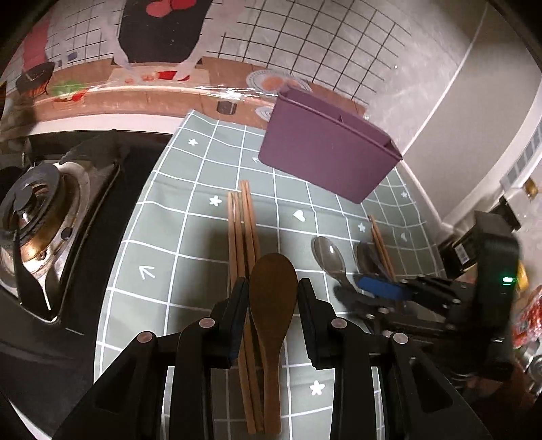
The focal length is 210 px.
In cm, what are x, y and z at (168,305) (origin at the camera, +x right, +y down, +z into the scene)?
(-8.3, 6.1, 14.4)

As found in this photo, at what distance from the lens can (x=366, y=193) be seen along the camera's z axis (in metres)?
0.29

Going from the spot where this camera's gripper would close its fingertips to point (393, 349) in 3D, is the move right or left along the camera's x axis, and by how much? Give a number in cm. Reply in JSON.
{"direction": "right", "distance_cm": 4.5}

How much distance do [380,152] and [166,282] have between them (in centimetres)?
28.0

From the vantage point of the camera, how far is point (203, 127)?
287 mm

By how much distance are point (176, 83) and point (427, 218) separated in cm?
50.7

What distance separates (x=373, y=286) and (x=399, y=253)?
0.13 meters

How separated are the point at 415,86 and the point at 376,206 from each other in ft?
0.87

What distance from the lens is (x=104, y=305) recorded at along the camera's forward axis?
0.382ft

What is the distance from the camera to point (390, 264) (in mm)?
246

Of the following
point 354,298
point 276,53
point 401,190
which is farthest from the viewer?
point 401,190

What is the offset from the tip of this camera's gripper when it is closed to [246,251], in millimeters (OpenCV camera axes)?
(-24, -14, 65)

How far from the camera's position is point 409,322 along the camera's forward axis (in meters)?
0.12

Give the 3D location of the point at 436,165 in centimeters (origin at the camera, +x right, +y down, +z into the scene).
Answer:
(32.4, -12.7, 30.4)

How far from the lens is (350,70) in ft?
0.85

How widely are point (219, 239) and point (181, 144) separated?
0.501 ft

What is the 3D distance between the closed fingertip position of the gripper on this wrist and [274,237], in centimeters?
9.3

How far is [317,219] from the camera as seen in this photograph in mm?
254

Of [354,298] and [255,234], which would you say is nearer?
[354,298]

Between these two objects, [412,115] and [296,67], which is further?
[412,115]

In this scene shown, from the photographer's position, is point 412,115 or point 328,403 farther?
point 412,115

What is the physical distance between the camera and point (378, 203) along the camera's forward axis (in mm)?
332

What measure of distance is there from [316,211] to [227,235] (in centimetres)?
12.2

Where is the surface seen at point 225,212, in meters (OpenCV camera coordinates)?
(-0.049, -0.017, 0.217)

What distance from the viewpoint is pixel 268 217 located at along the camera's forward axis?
0.23m

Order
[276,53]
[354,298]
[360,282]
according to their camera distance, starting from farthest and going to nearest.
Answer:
[276,53]
[360,282]
[354,298]

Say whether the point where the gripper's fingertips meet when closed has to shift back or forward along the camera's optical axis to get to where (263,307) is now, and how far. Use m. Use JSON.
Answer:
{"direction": "back", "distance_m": 0.021}
